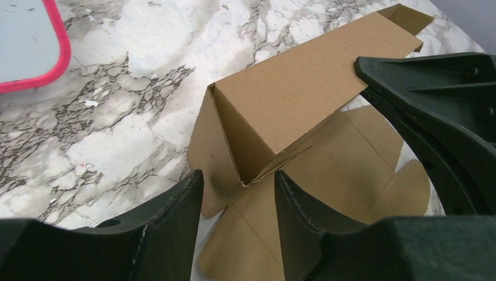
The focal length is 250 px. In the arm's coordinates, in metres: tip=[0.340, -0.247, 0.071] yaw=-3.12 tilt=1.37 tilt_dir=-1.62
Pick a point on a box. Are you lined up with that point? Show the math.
Box: at (272, 125)
Spot straight below the gripper: (238, 175)
Offset right in the picture: about 0.005 m
Offset up in the picture: about 0.013 m
Picture right, in the arm's axes = (cos(yaw), sin(yaw)) = (cos(-3.12), sin(-3.12)) = (-1.000, -0.022)
Picture up, in the arm's axes = (-sin(yaw), cos(yaw)) = (0.022, -1.000)
Move = offset right * picture right + offset up * picture up = 0.005 * (-1.000, -0.022) + 0.013 * (0.022, -1.000) = (-0.005, -0.013) m
Goal = tip + move = (0.340, -0.247) + (-0.005, -0.013) = (0.335, -0.260) m
Length of the move = sqrt((-0.005)^2 + (-0.013)^2) = 0.014 m
Lined up (within 0.02 m)? 0.014 < 0.02, so yes
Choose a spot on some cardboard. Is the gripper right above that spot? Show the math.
Cardboard: at (267, 106)
Spot straight below the gripper: (238, 175)
Offset right in the picture: about 0.004 m
Offset up in the picture: about 0.024 m
Picture right, in the arm's axes = (cos(yaw), sin(yaw)) = (cos(-3.12), sin(-3.12)) = (-1.000, -0.022)
Picture up, in the arm's axes = (-sin(yaw), cos(yaw)) = (0.022, -1.000)
Move = offset right * picture right + offset up * picture up = 0.004 * (-1.000, -0.022) + 0.024 * (0.022, -1.000) = (-0.003, -0.024) m
Goal = tip + move = (0.340, -0.247) + (-0.003, -0.024) = (0.337, -0.271) m
Length of the move = sqrt((-0.003)^2 + (-0.024)^2) = 0.024 m
Lined up (within 0.02 m)? 0.024 >= 0.02, so no
